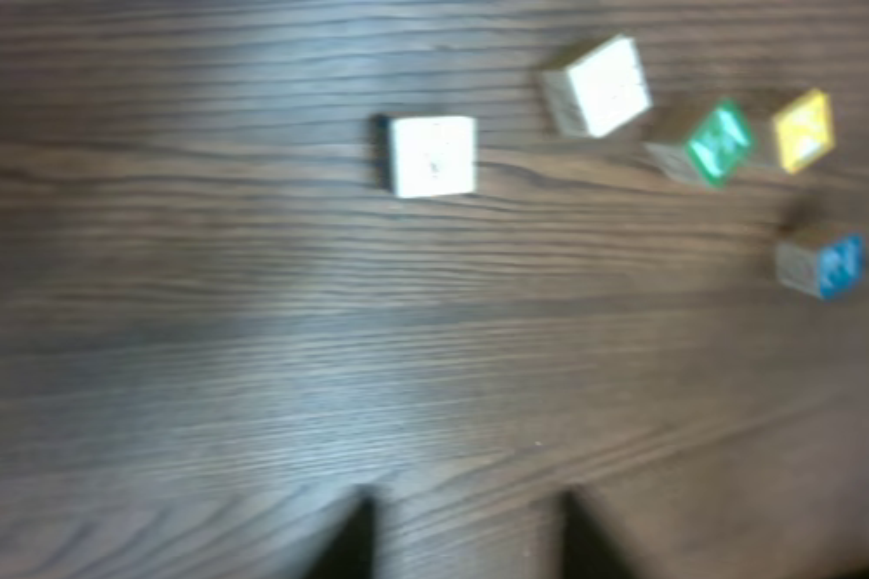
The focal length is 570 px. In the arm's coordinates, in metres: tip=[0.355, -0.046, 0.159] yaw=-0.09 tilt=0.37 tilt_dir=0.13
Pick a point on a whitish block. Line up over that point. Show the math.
Whitish block: at (595, 86)
Spot straight below the gripper: (318, 256)
Error right in the image ≈ 0.110 m
Error up in the image ≈ 0.068 m
Image right, in the arm's axes = (cos(yaw), sin(yaw)) = (cos(-0.09), sin(-0.09)) = (0.996, -0.090)
Image up, in the arm's axes = (-sin(yaw), cos(yaw)) = (0.090, 0.996)
Move = error right · image right + error up · image up = 0.110 · (0.996, -0.090) + 0.068 · (0.090, 0.996) = (0.116, 0.058) m
Target = tip + move = (0.355, -0.046) + (0.116, 0.058) = (0.471, 0.012) m
Length of the move = √(0.116² + 0.058²) = 0.130 m
Lined up already (within 0.02 m)? 0.130 ≥ 0.02, so no
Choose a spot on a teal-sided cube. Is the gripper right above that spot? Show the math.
Teal-sided cube: at (819, 254)
Spot straight below the gripper: (318, 256)
Error right in the image ≈ 0.267 m
Error up in the image ≈ -0.016 m
Image right, in the arm's axes = (cos(yaw), sin(yaw)) = (cos(-0.09), sin(-0.09)) = (0.996, -0.090)
Image up, in the arm's axes = (-sin(yaw), cos(yaw)) = (0.090, 0.996)
Move = error right · image right + error up · image up = 0.267 · (0.996, -0.090) + (-0.016) · (0.090, 0.996) = (0.264, -0.040) m
Target = tip + move = (0.355, -0.046) + (0.264, -0.040) = (0.619, -0.086) m
Length of the move = √(0.264² + (-0.040)²) = 0.267 m
Lined up (within 0.02 m)? 0.267 ≥ 0.02, so no
